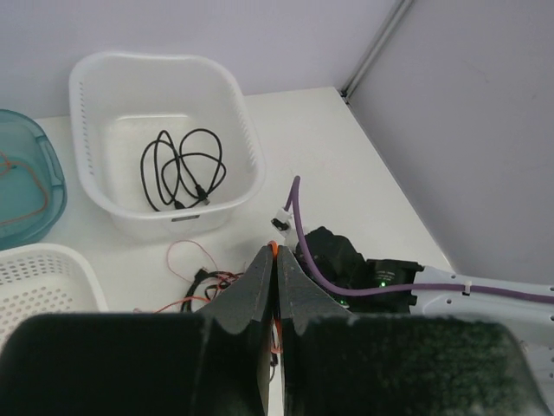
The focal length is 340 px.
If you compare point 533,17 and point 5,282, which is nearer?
point 5,282

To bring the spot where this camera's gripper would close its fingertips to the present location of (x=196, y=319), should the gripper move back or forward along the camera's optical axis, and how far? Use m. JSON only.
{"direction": "back", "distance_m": 0.115}

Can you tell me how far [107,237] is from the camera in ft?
1.964

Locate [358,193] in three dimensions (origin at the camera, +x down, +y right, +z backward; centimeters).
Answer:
(-4.8, 19.7, -84.0)

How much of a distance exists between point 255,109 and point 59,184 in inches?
19.16

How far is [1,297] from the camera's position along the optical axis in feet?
1.655

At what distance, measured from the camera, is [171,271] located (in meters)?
0.608

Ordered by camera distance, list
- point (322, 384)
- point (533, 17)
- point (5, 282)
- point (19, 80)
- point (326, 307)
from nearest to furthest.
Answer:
point (322, 384) < point (326, 307) < point (5, 282) < point (19, 80) < point (533, 17)

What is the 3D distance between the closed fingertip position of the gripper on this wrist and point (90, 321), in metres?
0.117

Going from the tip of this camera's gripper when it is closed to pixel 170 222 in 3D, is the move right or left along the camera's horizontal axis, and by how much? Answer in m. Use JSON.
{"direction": "left", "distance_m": 0.176}

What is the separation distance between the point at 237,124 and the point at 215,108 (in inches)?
3.63

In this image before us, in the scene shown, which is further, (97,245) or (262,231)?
(262,231)

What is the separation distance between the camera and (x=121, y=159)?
0.673m

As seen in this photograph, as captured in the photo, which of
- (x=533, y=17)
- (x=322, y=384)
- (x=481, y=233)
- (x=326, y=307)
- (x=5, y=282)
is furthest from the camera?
(x=481, y=233)

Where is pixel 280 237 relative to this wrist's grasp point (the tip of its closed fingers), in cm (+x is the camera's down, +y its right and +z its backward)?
(3.4, 0.5, -56.2)

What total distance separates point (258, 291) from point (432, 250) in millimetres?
836

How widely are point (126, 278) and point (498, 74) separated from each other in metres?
0.825

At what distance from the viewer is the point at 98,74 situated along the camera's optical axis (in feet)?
1.964

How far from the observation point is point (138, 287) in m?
0.578

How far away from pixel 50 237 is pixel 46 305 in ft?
0.381

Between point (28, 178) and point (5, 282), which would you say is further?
point (28, 178)

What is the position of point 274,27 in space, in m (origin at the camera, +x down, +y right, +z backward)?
(-0.396, -0.009, -0.719)

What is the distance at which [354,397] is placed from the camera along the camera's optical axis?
0.029 meters

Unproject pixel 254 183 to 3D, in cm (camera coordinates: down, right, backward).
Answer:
(-5.1, -4.1, -57.7)

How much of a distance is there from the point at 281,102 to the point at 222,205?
46.6 cm

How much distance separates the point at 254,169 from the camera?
1.958ft

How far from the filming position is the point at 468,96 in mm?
754
